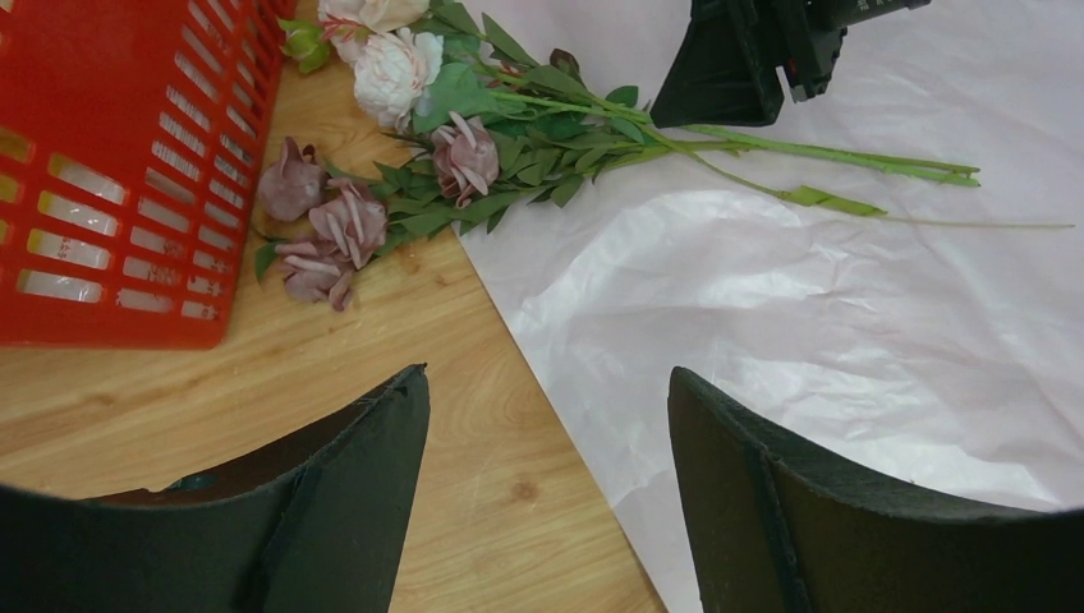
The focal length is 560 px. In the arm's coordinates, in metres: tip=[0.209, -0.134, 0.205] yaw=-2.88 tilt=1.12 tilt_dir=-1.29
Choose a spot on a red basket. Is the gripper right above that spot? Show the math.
Red basket: at (141, 79)
Where the gripper would land: (557, 410)
Error right in the image ≈ -0.185 m
Error up in the image ≈ 0.136 m
Image right, in the arm's axes = (cos(yaw), sin(yaw)) = (cos(-2.88), sin(-2.88)) = (-0.966, -0.259)
Image up, in the arm's axes = (-sin(yaw), cos(yaw)) = (0.259, -0.966)
Move = error right × image right + error up × image up = -0.185 × (-0.966, -0.259) + 0.136 × (0.259, -0.966) = (0.214, -0.083) m
Goal = tip + move = (0.209, -0.134) + (0.214, -0.083) = (0.423, -0.217) m
Distance to move = √(0.214² + (-0.083)²) = 0.230 m
Lined up (within 0.02 m)? 0.230 ≥ 0.02, so no
